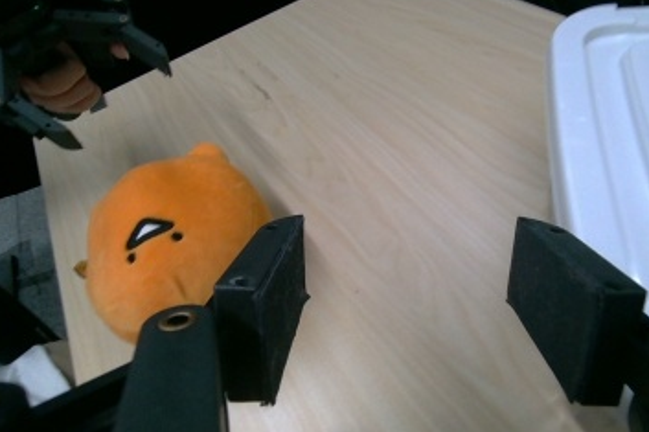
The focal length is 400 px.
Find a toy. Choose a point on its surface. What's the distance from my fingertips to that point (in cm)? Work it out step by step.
Where the fingertips would meet: at (401, 245), depth ≈ 11.2 cm
Toy: at (181, 212), depth ≈ 23.5 cm
Forward = object depth - fingertip depth = 23.5 - 11.2 = 12.3 cm
Right of the fingertips ≈ -12.0 cm
Down from the fingertips ≈ -1.0 cm
Total distance = √(forward² + right² + down²) = √(12.3² + (-12.0)² + (-1.0)²) = 17.2 cm
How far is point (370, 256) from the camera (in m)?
0.32
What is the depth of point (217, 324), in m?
0.07
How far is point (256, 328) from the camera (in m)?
0.07
